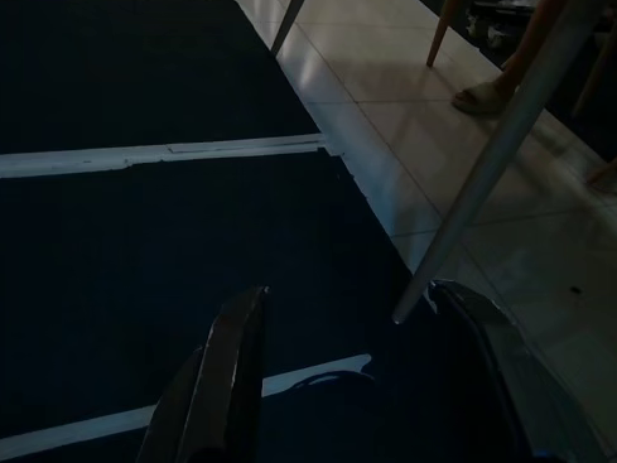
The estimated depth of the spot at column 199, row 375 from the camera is 8 cm.
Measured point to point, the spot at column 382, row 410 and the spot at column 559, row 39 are 40 cm apart.
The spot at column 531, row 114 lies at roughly 51 cm from the camera.
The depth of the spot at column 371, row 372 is 54 cm.
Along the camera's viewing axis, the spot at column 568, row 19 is 46 cm out.
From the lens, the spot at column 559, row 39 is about 47 cm away.
